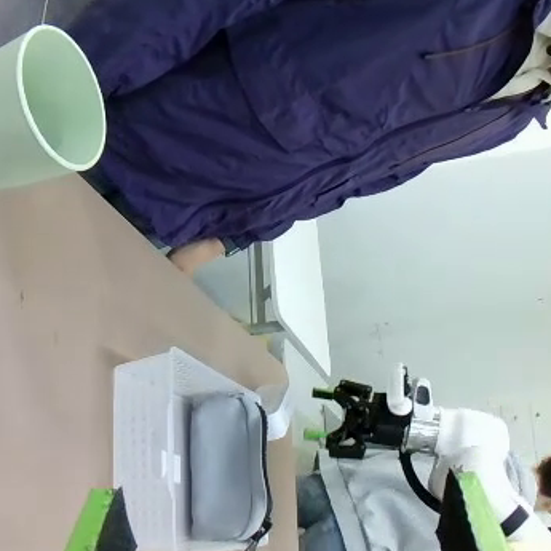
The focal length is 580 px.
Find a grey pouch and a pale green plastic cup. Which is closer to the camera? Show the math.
Grey pouch: at (232, 502), depth ~ 69.8 cm
Pale green plastic cup: at (19, 122), depth ~ 26.9 cm
Depths: 26.9 < 69.8
Closer: pale green plastic cup
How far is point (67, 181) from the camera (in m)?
0.571
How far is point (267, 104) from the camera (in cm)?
60.0
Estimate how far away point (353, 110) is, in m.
0.601
